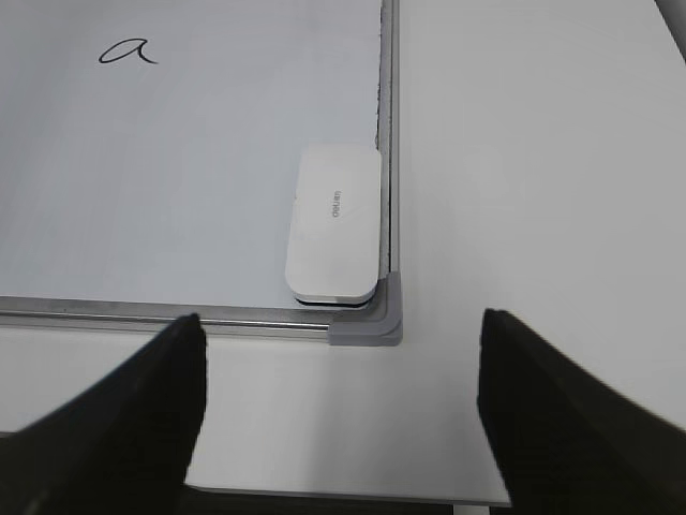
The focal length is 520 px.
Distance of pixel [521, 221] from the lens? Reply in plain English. Close to 15.4 in.
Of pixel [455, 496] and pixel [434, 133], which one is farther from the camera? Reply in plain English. Pixel [434, 133] lies farther out.
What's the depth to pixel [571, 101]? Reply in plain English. 18.2 in.
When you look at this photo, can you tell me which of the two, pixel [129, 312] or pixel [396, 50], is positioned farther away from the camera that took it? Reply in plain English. Pixel [396, 50], by depth.
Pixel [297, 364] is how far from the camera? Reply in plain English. The camera is 13.2 in from pixel [297, 364].
